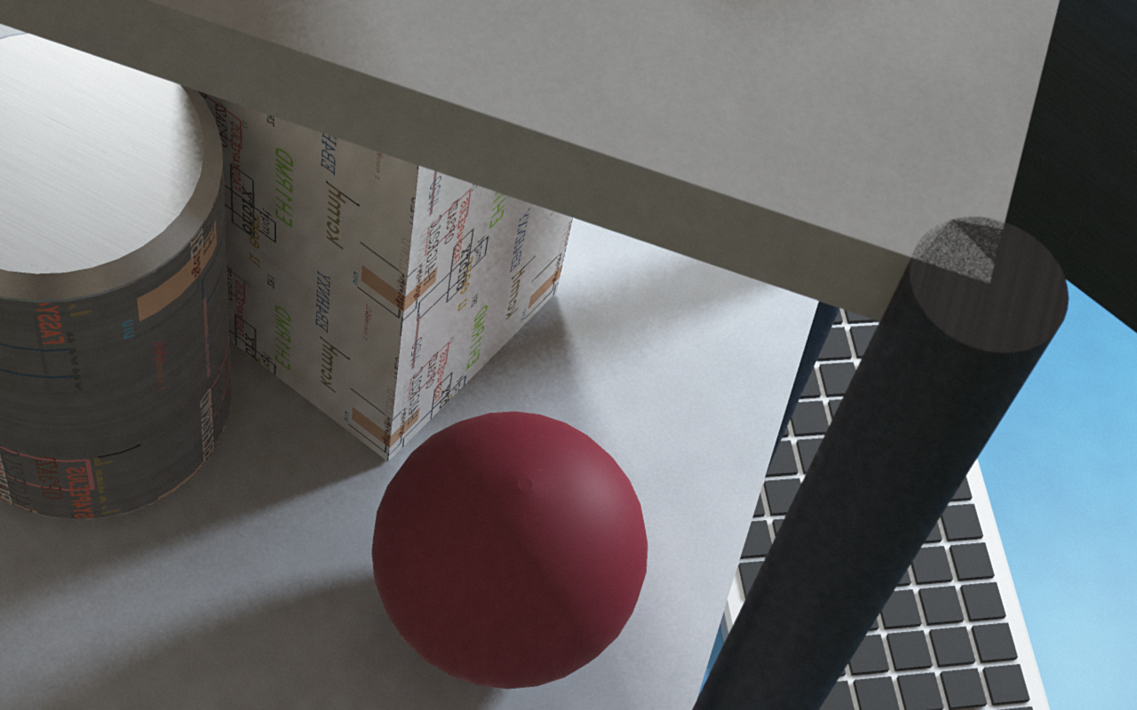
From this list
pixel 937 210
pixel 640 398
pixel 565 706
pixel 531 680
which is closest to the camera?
pixel 937 210

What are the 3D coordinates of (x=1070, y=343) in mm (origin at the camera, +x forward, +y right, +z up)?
(940, 240, 6)

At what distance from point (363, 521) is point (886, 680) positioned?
367mm

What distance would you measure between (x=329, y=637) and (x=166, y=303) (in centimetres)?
10.6

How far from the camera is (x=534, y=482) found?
0.450 metres

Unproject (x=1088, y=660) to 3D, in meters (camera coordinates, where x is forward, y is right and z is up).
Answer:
(0.852, 0.225, -0.132)

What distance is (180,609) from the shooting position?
494 millimetres

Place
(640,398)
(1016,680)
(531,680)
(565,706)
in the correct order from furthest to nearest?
1. (1016,680)
2. (640,398)
3. (565,706)
4. (531,680)

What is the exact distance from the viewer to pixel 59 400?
1.470 feet

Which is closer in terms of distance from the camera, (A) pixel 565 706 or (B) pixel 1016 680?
(A) pixel 565 706

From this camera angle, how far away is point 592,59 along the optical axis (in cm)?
23.4

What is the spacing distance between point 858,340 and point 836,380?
25 millimetres

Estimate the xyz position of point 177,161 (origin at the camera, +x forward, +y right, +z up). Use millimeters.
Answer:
(431, -86, 42)

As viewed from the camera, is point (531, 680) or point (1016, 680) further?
point (1016, 680)

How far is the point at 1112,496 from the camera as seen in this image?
89.8cm

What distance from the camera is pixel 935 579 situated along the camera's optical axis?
84.5 cm

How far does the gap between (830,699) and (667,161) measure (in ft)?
2.006

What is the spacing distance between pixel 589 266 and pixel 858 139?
333mm

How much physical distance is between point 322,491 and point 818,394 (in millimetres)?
411

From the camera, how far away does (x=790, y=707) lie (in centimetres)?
30.9

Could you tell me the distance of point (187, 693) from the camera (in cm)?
48.3

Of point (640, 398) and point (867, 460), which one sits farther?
point (640, 398)

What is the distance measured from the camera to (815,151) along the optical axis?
9.11 inches
